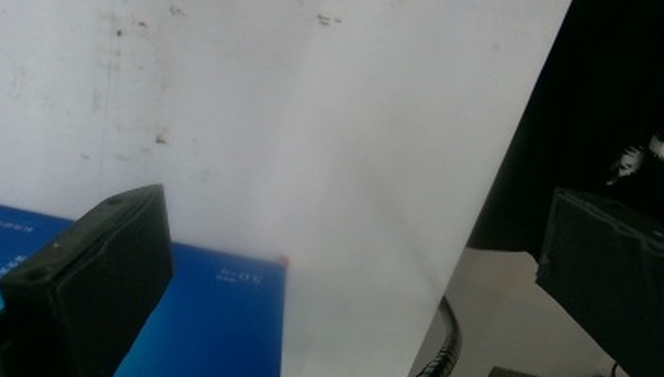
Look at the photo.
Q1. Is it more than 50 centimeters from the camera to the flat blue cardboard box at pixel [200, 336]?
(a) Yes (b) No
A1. (b)

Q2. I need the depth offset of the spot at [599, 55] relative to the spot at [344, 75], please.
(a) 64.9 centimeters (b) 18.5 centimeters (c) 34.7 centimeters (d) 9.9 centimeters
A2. (d)

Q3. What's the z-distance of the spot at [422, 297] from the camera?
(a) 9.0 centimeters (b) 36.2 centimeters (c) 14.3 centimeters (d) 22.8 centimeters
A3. (b)

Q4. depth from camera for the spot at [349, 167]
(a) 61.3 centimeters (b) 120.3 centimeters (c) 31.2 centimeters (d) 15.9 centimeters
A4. (c)

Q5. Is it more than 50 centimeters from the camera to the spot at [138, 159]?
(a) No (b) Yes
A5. (a)

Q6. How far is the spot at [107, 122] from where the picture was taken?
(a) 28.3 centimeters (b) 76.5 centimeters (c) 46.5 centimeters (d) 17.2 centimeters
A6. (a)

